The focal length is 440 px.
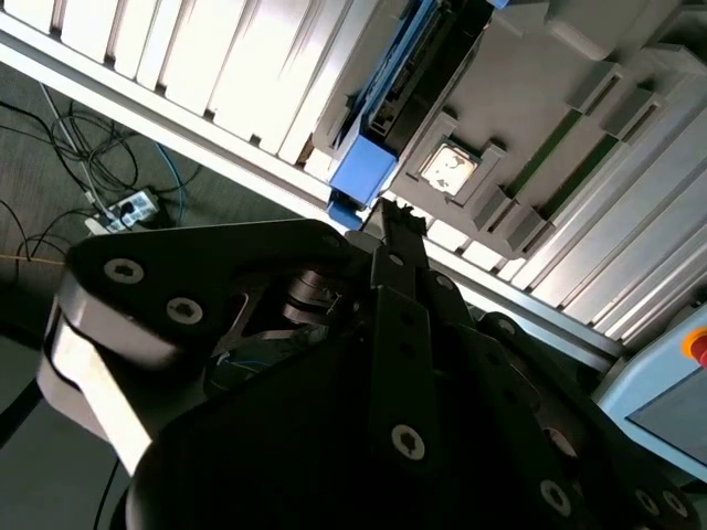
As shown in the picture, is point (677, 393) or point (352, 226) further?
point (677, 393)

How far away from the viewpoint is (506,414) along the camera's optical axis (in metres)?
0.079

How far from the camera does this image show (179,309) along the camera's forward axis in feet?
0.245

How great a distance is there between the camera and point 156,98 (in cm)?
33.3

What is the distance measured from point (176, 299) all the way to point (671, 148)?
39.4cm

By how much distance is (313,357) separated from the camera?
0.084 m

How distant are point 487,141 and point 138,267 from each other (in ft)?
1.006

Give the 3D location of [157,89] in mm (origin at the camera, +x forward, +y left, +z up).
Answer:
(333, 149, 133)

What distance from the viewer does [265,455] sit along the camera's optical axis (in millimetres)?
62

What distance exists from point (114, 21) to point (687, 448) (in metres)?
0.662

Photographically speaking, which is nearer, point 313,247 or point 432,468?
point 432,468

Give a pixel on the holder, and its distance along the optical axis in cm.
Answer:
(530, 99), 31.8 cm

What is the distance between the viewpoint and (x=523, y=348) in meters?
0.116

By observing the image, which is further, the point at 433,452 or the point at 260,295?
the point at 260,295

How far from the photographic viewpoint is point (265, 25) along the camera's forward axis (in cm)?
30.6

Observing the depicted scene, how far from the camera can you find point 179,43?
31.4cm

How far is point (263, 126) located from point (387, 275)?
0.262 meters

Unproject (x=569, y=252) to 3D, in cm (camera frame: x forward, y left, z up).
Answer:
(38.6, -19.3, 1.0)

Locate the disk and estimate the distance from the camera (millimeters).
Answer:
(411, 69), 176 millimeters
